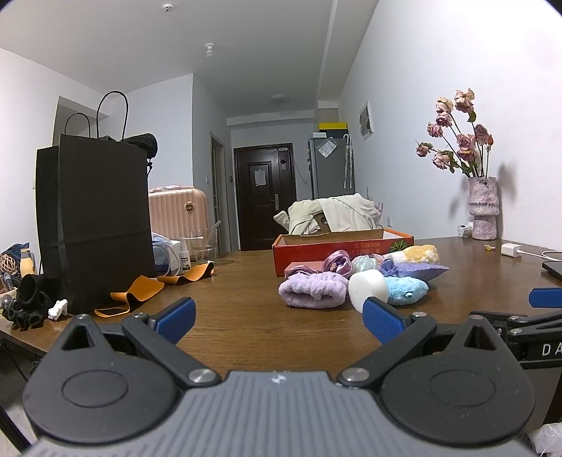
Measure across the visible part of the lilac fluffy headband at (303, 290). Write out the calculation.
Real size ≈ 10.6 cm
Edges: (278, 290), (347, 290)
Size in the image = 347 − 278 = 69 px
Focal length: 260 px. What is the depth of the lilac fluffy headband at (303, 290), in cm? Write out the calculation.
Distance from the camera = focal length × real size / size in the image = 260 × 10.6 / 69 = 39.9 cm
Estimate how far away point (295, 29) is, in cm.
209.6
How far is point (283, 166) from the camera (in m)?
5.076
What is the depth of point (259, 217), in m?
5.204
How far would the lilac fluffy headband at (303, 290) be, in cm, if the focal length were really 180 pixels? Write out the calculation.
Distance from the camera = focal length × real size / size in the image = 180 × 10.6 / 69 = 27.7 cm
